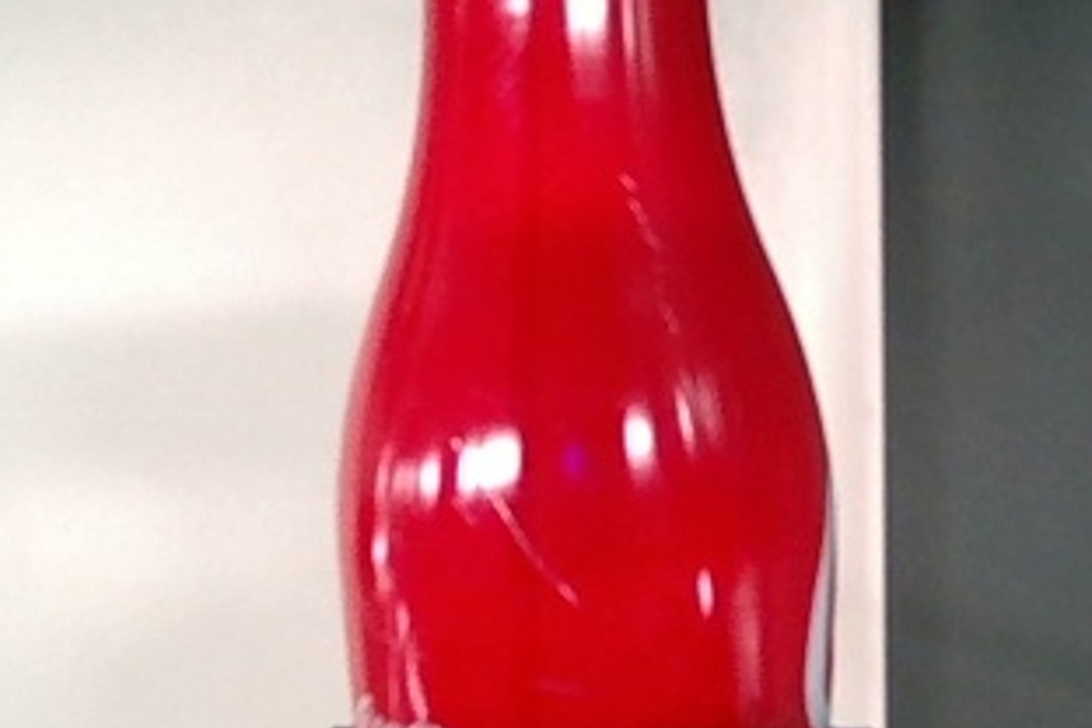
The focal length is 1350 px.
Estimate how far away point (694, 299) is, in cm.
11.0
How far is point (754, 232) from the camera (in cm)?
11.7
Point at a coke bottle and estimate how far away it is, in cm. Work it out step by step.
Location: (589, 568)
Endpoints: (351, 418), (817, 418)
Size in the image = 817 - 351 = 466 px
Physical size ~ 4.0 cm
Distance = focal length * physical size / size in the image = 1350 * 4.0 / 466 = 11.6 cm
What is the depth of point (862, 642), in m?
0.257
